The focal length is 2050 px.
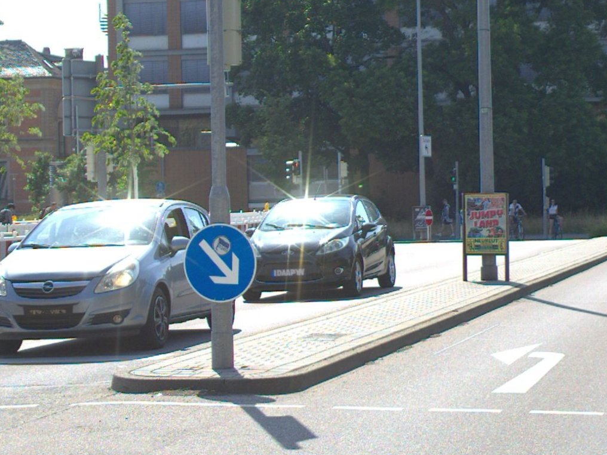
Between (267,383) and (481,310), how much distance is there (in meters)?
8.05

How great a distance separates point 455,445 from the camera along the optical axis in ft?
40.3

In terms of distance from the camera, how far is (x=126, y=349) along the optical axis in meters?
19.7

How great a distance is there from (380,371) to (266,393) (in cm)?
177

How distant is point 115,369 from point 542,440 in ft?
20.2

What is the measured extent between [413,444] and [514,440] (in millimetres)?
647

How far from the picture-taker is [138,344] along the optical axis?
20367 mm

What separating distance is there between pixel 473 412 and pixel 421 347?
17.0 feet

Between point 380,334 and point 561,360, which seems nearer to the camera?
point 561,360

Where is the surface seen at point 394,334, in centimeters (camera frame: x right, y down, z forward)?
(85, 99, 1915)

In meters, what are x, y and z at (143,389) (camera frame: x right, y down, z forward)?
(-1.19, 1.19, 15.21)

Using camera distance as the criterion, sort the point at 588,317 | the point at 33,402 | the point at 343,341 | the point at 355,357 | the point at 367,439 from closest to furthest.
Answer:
the point at 367,439 → the point at 33,402 → the point at 355,357 → the point at 343,341 → the point at 588,317

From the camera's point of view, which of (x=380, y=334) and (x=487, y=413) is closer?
(x=487, y=413)

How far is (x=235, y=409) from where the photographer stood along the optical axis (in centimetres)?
1417

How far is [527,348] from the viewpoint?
19.1 metres

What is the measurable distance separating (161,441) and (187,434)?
14.6 inches

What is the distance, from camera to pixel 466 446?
39.5ft

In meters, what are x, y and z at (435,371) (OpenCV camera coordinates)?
(1.09, 1.19, 16.91)

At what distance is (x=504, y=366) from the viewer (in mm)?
17390

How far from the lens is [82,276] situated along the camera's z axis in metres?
19.2

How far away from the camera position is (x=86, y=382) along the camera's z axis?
54.6 ft

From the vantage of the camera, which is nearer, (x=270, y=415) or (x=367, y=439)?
(x=367, y=439)

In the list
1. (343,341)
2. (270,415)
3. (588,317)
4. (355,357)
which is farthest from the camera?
(588,317)
